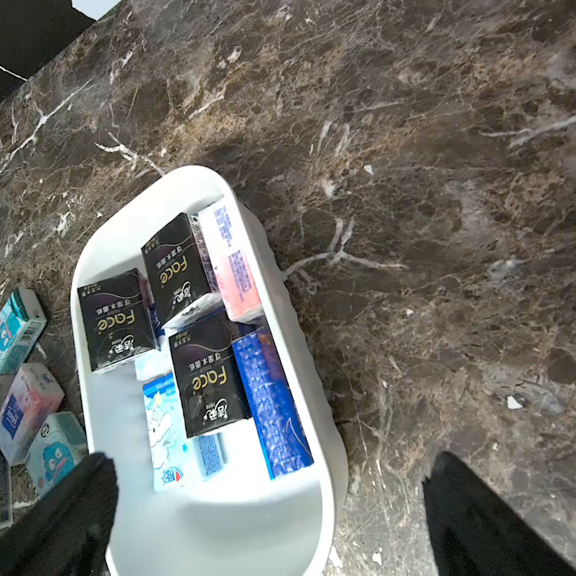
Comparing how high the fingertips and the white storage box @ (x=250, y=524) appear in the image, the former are higher.
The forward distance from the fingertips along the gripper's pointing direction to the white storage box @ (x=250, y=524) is 90 mm.
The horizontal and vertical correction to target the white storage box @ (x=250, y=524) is 11 mm left and 183 mm down.
